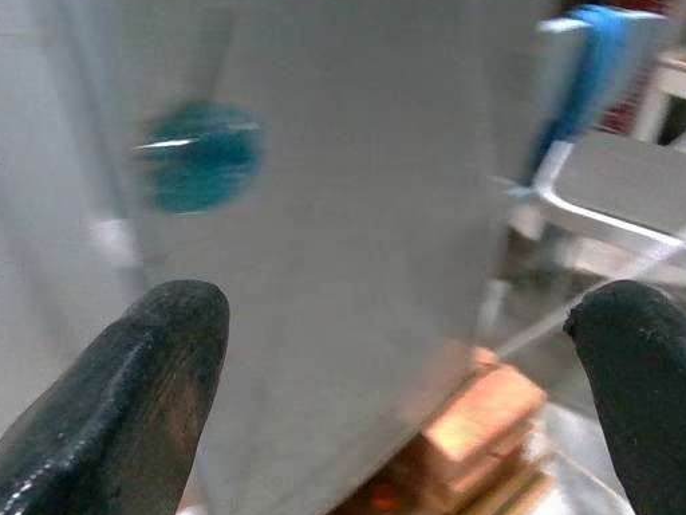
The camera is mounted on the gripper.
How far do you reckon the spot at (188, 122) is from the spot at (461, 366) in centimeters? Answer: 58.3
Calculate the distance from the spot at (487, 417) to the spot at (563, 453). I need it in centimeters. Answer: 26.5
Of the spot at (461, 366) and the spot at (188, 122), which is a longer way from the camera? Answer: spot at (461, 366)
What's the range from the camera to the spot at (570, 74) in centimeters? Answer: 96.1
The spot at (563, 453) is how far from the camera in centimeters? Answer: 94.8
